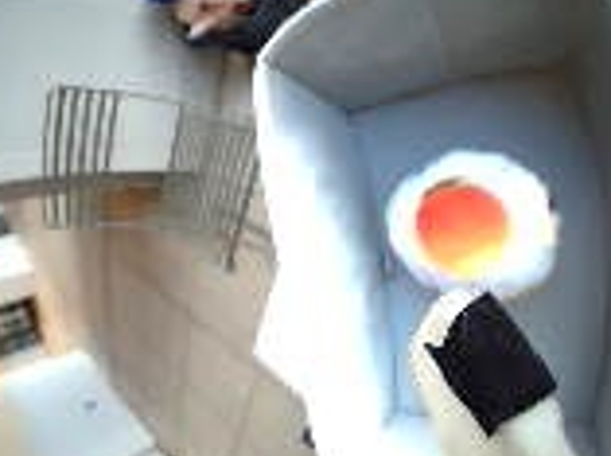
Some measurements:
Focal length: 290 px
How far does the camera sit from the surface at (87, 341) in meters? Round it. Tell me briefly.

Roughly 3.0 m from the viewpoint.

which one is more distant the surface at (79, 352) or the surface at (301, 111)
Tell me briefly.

The surface at (79, 352) is more distant.

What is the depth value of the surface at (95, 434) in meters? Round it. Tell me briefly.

It's about 2.2 m away.

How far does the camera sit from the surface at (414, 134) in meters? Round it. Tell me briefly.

It's roughly 0.3 m from the lens.

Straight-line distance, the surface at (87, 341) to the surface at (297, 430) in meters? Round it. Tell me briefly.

The distance is about 3.3 m.

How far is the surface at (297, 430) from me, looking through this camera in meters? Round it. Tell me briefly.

About 1.3 m from the camera.

